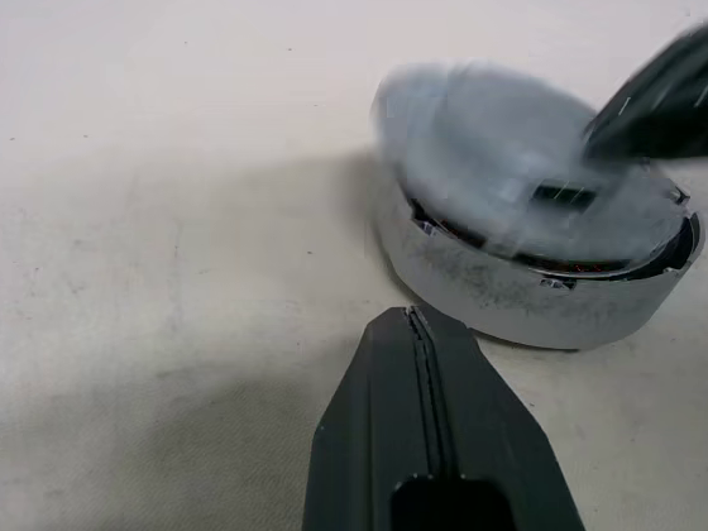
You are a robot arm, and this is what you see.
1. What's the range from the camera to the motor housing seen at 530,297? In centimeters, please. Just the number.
10.8
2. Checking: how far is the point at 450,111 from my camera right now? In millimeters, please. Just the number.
123
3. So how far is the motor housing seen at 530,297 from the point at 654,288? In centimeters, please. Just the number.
3.0
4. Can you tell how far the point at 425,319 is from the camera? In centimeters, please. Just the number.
8.5
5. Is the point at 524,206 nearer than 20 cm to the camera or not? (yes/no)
Yes.
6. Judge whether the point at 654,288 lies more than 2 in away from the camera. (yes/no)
Yes.
